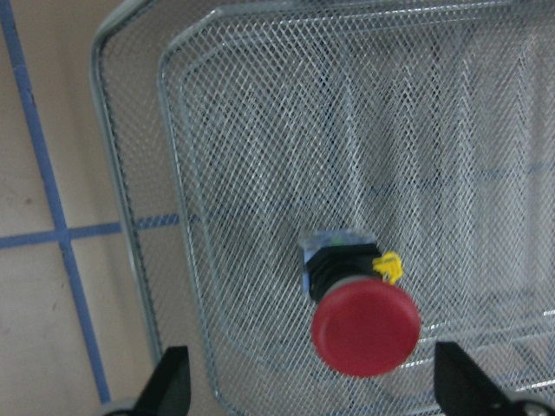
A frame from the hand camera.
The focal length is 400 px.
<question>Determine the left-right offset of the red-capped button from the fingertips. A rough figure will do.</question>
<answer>0.02 m to the right</answer>
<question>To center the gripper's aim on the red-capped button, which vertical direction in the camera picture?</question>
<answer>up</answer>
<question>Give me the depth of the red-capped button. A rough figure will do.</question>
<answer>0.14 m</answer>
